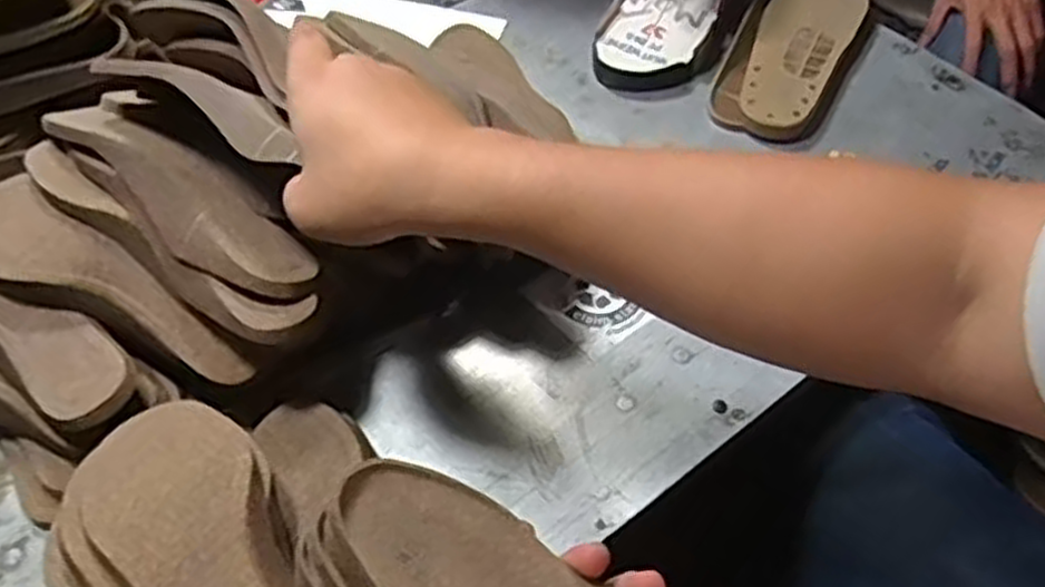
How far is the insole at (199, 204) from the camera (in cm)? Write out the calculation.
Opposite edges: (46, 130), (321, 268)
True size ≈ 19.7 cm
Size in pixels = √((321 − 46)² + (268 − 130)²) = 308 px
Focal length ≈ 860 px
Distance from the camera = focal length × true size / size in pixels = 860 × 19.7 / 308 = 55.0 cm
